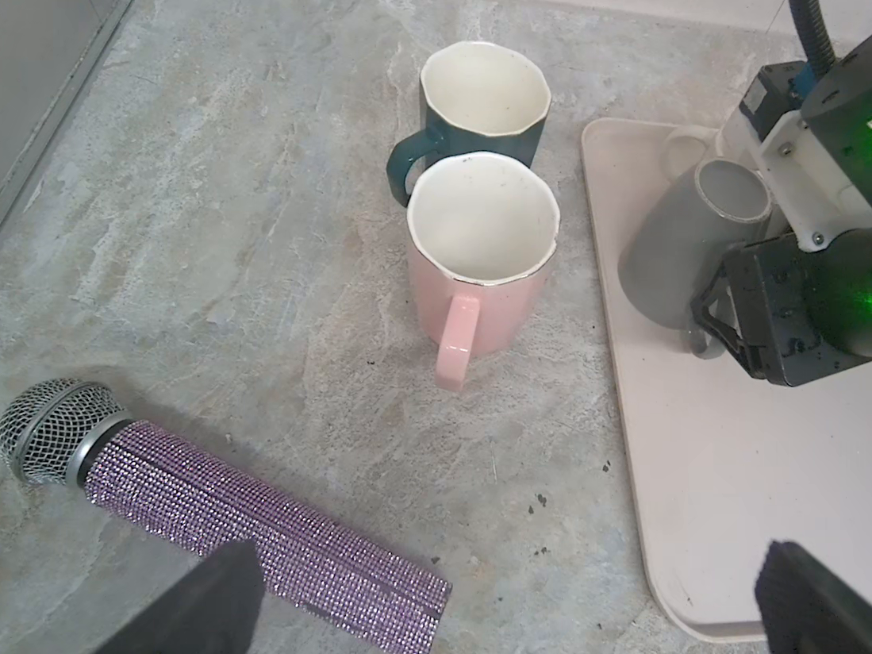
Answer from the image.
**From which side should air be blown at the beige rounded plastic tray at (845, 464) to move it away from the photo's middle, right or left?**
left

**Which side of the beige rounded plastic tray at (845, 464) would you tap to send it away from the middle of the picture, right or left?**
left

